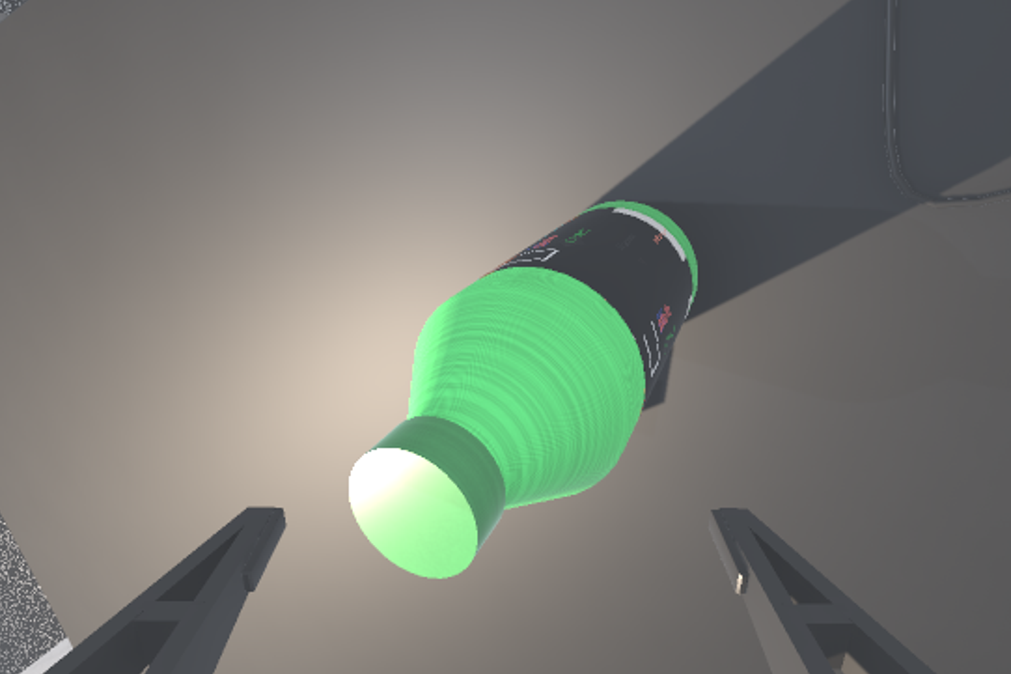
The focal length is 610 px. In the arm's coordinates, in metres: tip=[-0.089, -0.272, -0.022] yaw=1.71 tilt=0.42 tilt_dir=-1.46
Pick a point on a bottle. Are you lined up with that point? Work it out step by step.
Bottle: pixel (526, 385)
Where the gripper would land: (568, 411)
Offset right in the picture ≈ -0.009 m
Offset up in the picture ≈ 0.006 m
Picture right, in the arm's axes = (cos(yaw), sin(yaw)) = (cos(1.71), sin(1.71)) = (-0.139, 0.990)
Picture up, in the arm's axes = (-sin(yaw), cos(yaw)) = (-0.990, -0.139)
Move = offset right × picture right + offset up × picture up = -0.009 × (-0.139, 0.990) + 0.006 × (-0.990, -0.139) = (-0.005, -0.010) m
Goal = tip + move = (-0.089, -0.272) + (-0.005, -0.010) = (-0.094, -0.282) m
Length of the move = √((-0.005)² + (-0.010)²) = 0.011 m
Lined up (within 0.02 m)? 0.011 < 0.02, so yes
